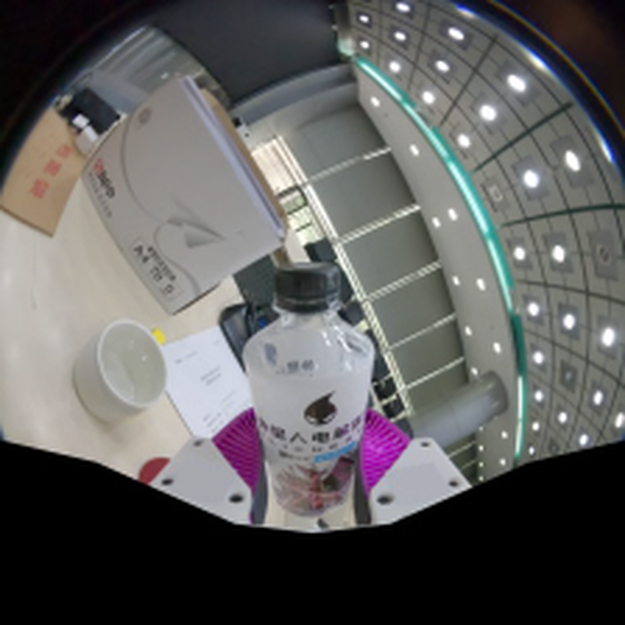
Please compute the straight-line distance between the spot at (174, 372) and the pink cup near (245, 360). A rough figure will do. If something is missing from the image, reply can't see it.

can't see it

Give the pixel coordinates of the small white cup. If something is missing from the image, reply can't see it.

(132, 369)

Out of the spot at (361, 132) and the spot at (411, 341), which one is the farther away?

the spot at (411, 341)

